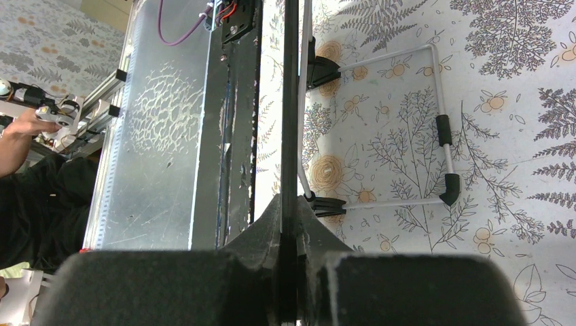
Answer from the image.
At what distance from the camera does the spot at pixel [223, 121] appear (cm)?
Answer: 45.8 centimetres
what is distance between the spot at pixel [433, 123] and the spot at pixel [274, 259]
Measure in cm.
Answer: 24.1 centimetres
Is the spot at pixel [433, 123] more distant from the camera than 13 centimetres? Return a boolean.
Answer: true
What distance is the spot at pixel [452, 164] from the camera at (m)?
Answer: 0.246 metres
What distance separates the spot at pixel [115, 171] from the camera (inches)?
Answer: 27.0 inches
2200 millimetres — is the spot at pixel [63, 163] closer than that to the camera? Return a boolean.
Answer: true
